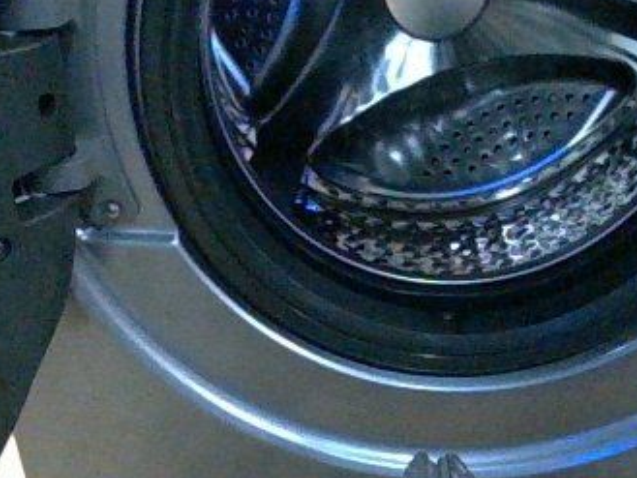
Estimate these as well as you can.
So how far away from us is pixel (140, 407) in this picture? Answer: 549 mm.
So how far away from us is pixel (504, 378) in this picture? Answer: 527 mm.
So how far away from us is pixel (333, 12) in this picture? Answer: 851 mm.
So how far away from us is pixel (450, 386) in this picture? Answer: 528 mm.
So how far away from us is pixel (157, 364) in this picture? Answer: 529 mm.
